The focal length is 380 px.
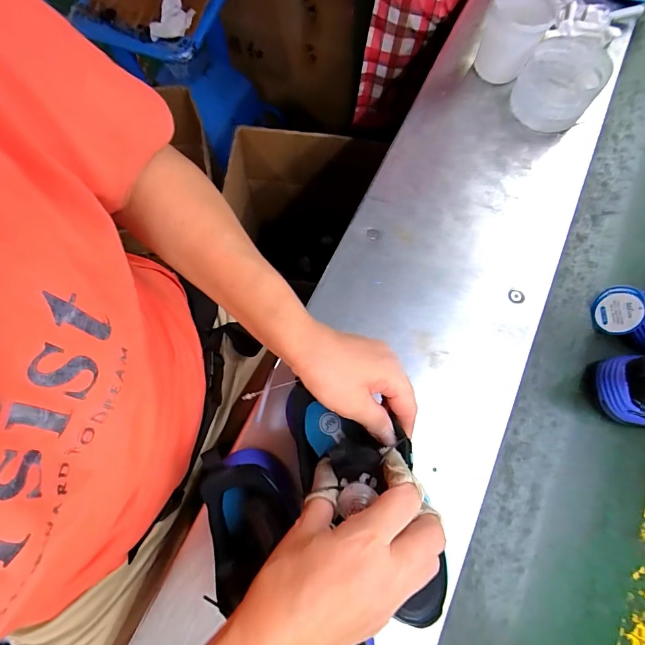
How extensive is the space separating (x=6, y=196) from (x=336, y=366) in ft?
0.639

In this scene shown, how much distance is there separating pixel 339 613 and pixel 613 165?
1.999 ft

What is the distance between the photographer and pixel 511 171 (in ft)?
1.553

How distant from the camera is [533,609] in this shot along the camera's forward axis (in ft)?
1.142

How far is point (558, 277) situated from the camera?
1.477ft

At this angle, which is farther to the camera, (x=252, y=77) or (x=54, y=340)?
(x=252, y=77)

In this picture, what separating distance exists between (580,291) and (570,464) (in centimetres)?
20.0

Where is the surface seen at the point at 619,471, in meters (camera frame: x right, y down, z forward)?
(0.305, 0.154, 0.386)

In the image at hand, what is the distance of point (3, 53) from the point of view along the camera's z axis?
5.68 inches

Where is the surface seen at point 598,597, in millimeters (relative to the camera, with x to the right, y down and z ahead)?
(259, 258, 353)

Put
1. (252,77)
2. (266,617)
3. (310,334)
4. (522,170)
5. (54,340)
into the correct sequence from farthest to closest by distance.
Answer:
(252,77)
(522,170)
(310,334)
(266,617)
(54,340)

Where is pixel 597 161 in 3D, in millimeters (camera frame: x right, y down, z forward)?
(369, -216, 503)

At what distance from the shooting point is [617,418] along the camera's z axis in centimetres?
39.3

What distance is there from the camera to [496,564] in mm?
359

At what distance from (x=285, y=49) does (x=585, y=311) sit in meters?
1.126

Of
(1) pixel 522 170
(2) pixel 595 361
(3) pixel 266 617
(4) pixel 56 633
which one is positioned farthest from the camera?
(1) pixel 522 170

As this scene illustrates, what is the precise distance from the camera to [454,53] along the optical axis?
20.73 inches

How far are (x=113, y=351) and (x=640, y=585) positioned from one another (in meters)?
0.499

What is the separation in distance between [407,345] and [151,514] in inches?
11.38

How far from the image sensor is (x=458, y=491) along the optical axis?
36.2 cm

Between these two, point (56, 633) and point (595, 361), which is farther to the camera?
point (595, 361)

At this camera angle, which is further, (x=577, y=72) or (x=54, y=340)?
(x=577, y=72)

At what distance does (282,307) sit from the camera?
266mm
